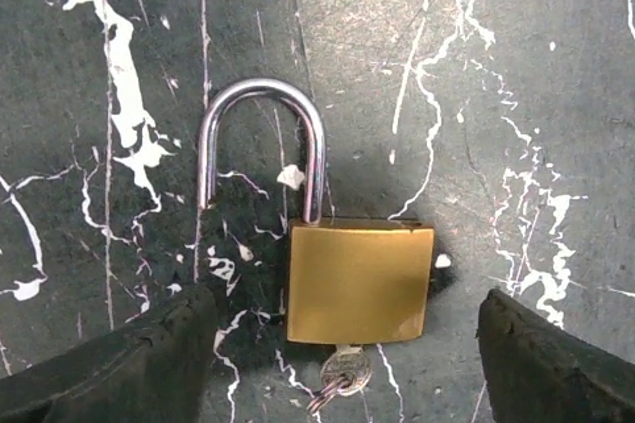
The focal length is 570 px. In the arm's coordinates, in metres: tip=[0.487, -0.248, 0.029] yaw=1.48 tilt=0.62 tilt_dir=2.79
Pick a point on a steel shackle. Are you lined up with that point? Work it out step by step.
Steel shackle: pixel (253, 87)
Going straight down, the gripper lands at: (344, 298)
Error right in the image ≈ -0.021 m
Error up in the image ≈ 0.054 m
Image right, in the arm's axes = (cos(yaw), sin(yaw)) = (cos(1.48), sin(1.48)) = (0.091, 0.996)
Image up, in the arm's axes = (-sin(yaw), cos(yaw)) = (-0.996, 0.091)
Move = error right × image right + error up × image up = -0.021 × (0.091, 0.996) + 0.054 × (-0.996, 0.091) = (-0.056, -0.016) m
Target = tip + move = (0.487, -0.248) + (-0.056, -0.016) = (0.431, -0.264) m
Length of the move = √((-0.056)² + (-0.016)²) = 0.058 m
Lined up (within 0.02 m)? 0.058 ≥ 0.02, so no
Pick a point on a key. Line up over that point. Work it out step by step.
Key: pixel (345, 369)
Going straight down, the gripper lands at: (344, 298)
Error right in the image ≈ 0.002 m
Error up in the image ≈ -0.025 m
Image right, in the arm's axes = (cos(yaw), sin(yaw)) = (cos(1.48), sin(1.48)) = (0.091, 0.996)
Image up, in the arm's axes = (-sin(yaw), cos(yaw)) = (-0.996, 0.091)
Move = error right × image right + error up × image up = 0.002 × (0.091, 0.996) + (-0.025) × (-0.996, 0.091) = (0.025, 0.000) m
Target = tip + move = (0.487, -0.248) + (0.025, 0.000) = (0.512, -0.248) m
Length of the move = √(0.025² + 0.000²) = 0.025 m
Lined up already (within 0.02 m)? 0.025 ≥ 0.02, so no
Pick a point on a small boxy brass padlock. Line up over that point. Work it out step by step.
Small boxy brass padlock: pixel (361, 258)
Going straight down, the gripper lands at: (344, 298)
Error right in the image ≈ 0.004 m
Error up in the image ≈ 0.013 m
Image right, in the arm's axes = (cos(yaw), sin(yaw)) = (cos(1.48), sin(1.48)) = (0.091, 0.996)
Image up, in the arm's axes = (-sin(yaw), cos(yaw)) = (-0.996, 0.091)
Move = error right × image right + error up × image up = 0.004 × (0.091, 0.996) + 0.013 × (-0.996, 0.091) = (-0.013, 0.005) m
Target = tip + move = (0.487, -0.248) + (-0.013, 0.005) = (0.474, -0.243) m
Length of the move = √((-0.013)² + 0.005²) = 0.014 m
Lined up already (within 0.02 m)? 0.014 < 0.02, so yes
